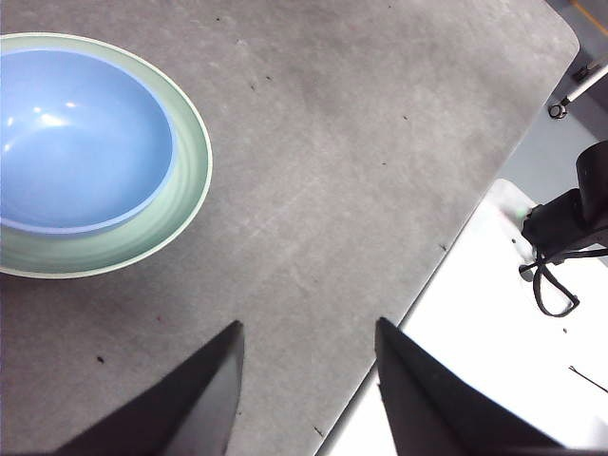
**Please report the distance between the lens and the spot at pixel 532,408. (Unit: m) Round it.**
0.40 m

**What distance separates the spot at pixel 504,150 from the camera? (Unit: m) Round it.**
0.55 m

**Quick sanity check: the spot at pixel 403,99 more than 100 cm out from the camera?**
no

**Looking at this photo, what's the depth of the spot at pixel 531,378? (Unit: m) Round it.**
0.41 m

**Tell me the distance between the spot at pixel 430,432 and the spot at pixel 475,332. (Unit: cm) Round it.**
36 cm

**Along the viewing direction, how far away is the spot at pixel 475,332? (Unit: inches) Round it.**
16 in

